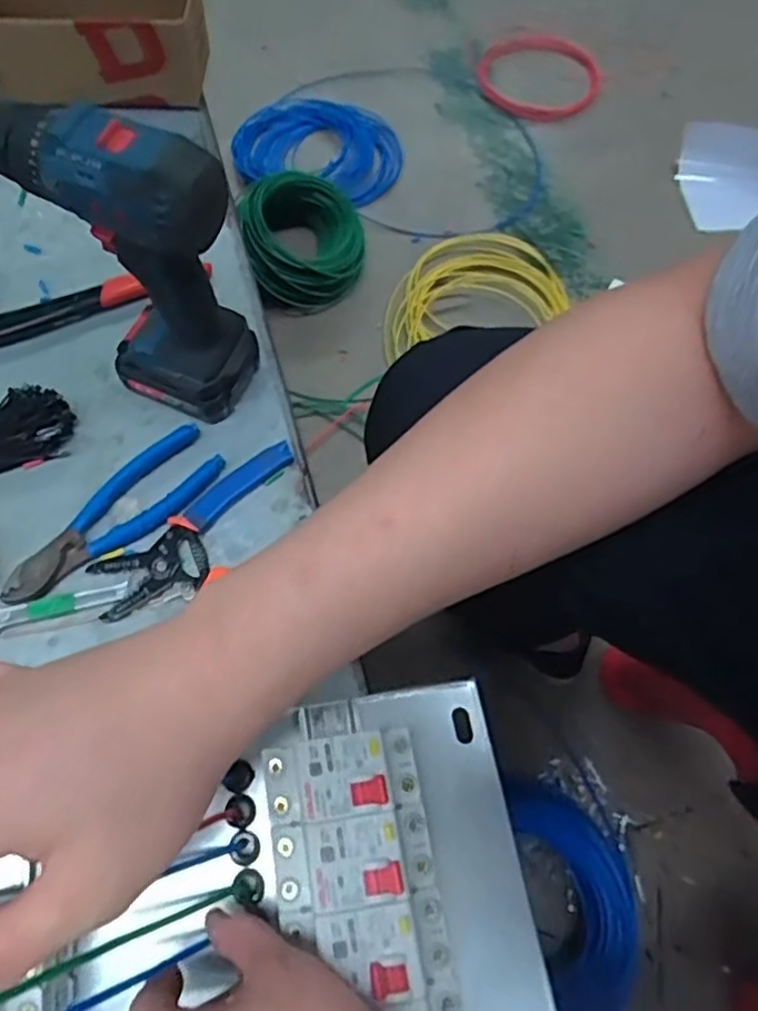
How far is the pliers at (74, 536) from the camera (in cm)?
47.0
